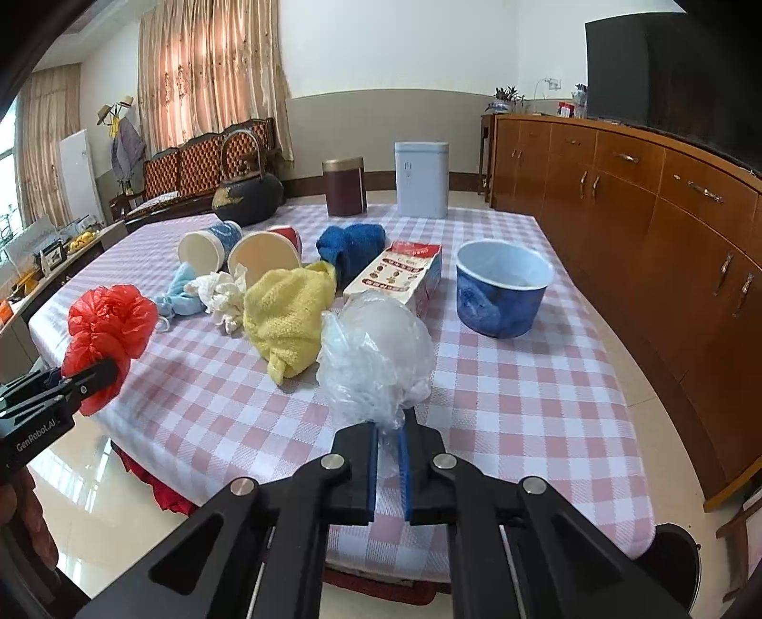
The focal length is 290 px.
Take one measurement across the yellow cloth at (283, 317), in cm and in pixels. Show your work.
Actual size: about 7.8 cm
Edge pixels: (267, 373), (298, 266)
Apparent size = sqrt((298 - 267)^2 + (373 - 266)^2) = 111 px
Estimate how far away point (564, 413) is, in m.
0.155
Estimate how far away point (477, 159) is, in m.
2.258
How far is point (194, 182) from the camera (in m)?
2.077
